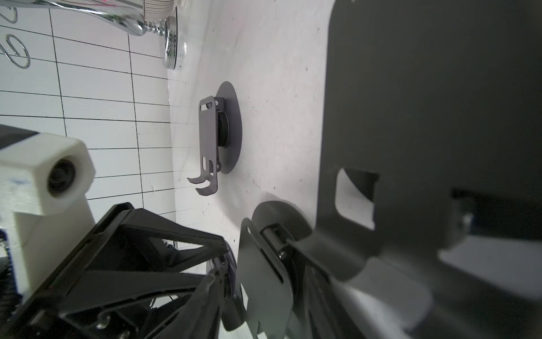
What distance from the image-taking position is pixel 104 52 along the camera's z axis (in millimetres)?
557

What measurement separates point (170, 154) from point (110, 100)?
22.7 centimetres

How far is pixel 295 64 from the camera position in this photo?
101 mm

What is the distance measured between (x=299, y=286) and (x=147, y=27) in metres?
0.543

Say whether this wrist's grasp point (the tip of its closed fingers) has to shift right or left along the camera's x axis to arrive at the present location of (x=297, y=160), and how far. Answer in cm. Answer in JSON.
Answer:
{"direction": "right", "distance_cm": 1.9}

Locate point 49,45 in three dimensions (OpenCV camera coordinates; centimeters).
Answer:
(-56.4, -30.6, 49.8)

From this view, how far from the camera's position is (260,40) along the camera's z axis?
0.421 ft

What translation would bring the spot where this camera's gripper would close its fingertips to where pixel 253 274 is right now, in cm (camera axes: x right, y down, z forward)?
(-0.7, 1.3, 2.8)

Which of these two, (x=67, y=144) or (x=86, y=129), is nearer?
(x=67, y=144)

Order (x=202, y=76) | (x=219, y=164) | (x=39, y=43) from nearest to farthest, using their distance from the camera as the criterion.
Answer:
(x=219, y=164) < (x=202, y=76) < (x=39, y=43)

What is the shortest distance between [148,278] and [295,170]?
11.1 centimetres

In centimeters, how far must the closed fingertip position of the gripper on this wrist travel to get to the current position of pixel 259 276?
2.3

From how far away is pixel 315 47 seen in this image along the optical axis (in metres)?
0.089

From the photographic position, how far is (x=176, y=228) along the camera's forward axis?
0.493 ft

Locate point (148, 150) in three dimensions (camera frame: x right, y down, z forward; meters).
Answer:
(-0.391, -0.059, 0.649)

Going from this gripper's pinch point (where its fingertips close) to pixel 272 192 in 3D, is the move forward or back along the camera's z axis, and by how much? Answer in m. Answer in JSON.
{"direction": "forward", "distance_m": 0.036}

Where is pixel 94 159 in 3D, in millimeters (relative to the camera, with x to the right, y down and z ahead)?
(-512, -28, 575)

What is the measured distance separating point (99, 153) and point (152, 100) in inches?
8.71

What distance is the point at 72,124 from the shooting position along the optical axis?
540 millimetres

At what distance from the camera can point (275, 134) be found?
12.2 cm

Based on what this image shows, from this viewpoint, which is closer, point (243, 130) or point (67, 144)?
point (67, 144)

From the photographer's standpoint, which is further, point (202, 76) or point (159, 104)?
point (159, 104)

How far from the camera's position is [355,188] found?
0.251ft

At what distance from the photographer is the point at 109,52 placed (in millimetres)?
564

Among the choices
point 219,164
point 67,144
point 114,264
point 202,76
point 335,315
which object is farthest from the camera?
point 202,76

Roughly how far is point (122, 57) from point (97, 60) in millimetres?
63

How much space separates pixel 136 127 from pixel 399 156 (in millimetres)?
741
